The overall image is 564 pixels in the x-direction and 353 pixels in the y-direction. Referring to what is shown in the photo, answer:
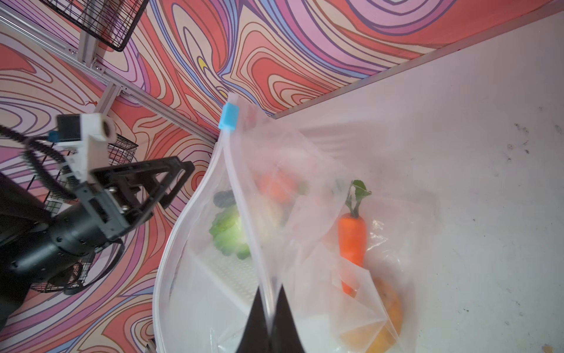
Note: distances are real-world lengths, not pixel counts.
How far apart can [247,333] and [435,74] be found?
0.461 m

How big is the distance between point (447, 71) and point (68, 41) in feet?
2.995

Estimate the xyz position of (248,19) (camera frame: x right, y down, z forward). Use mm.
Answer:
(-46, -305, 411)

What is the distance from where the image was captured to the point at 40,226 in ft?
0.705

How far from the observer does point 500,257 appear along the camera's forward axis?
0.738 feet

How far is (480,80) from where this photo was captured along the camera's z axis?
29.8cm

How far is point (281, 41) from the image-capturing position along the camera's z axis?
43.6 cm

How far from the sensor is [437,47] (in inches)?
14.54

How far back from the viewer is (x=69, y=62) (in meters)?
0.580

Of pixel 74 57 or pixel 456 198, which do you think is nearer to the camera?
pixel 456 198

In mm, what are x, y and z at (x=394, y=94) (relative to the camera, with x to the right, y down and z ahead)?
(241, -147, 382)

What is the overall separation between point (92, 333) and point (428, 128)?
97.6cm

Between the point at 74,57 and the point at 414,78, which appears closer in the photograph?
the point at 414,78

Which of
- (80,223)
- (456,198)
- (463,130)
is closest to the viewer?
(80,223)

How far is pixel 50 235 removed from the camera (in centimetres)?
21.5

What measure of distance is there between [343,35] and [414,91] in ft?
0.558

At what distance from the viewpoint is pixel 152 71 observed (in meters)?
0.615
